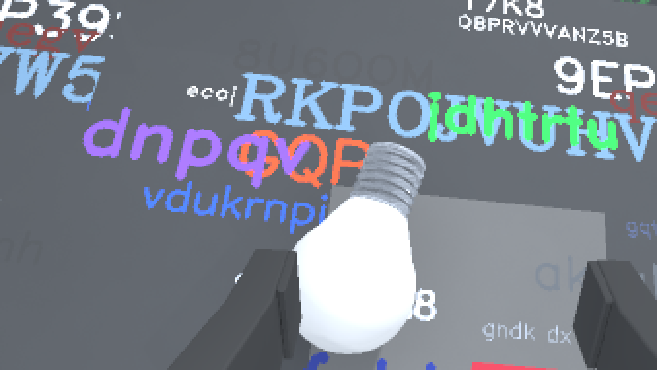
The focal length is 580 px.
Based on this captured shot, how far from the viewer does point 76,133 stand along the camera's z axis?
0.277 meters

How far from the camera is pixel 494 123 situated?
10.69 inches

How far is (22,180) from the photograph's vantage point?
0.269 meters

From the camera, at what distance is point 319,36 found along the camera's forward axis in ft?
0.963

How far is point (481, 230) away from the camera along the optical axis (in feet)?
0.826

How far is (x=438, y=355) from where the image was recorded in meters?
0.233

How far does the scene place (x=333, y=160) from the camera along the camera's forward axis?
26.7 cm
